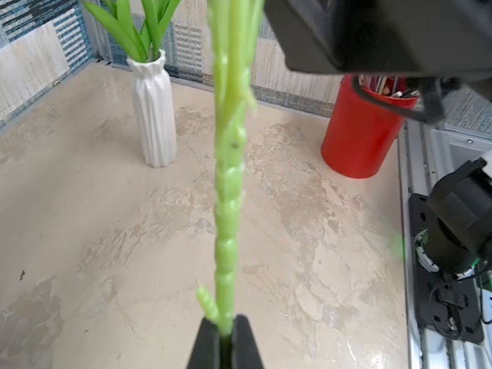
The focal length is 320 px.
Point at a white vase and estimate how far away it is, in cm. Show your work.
Position in the image: (152, 93)
Edges: (135, 112), (173, 106)
Span in the image = sqrt((173 - 135)^2 + (112 - 106)^2) = 38 px
True span: about 5.7 cm
Depth = focal length * true span / span in the image = 320 * 5.7 / 38 = 48.0 cm
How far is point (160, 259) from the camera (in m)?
0.431
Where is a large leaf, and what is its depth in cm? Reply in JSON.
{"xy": [129, 44], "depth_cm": 40.6}
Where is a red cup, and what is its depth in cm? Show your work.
Position in the image: (364, 126)
Edges: (330, 117), (390, 146)
Span in the image = sqrt((390 - 330)^2 + (146 - 117)^2) = 67 px
True span: about 10.2 cm
Depth = focal length * true span / span in the image = 320 * 10.2 / 67 = 48.7 cm
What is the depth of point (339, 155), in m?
0.533
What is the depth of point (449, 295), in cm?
39.4
